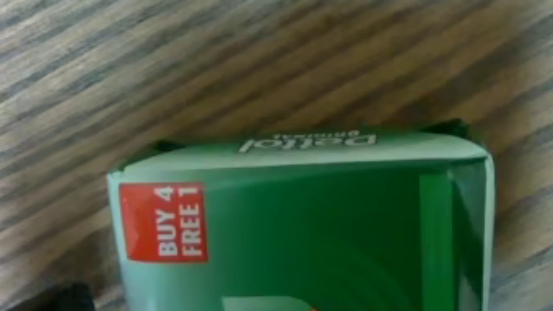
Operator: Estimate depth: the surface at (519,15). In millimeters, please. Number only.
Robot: 88
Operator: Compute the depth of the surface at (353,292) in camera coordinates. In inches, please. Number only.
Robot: 2.9
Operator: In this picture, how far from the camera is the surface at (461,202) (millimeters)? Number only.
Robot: 71
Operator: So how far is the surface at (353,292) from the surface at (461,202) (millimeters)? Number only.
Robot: 19
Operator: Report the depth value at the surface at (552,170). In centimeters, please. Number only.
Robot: 9.4
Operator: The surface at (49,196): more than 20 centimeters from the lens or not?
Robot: Nope.
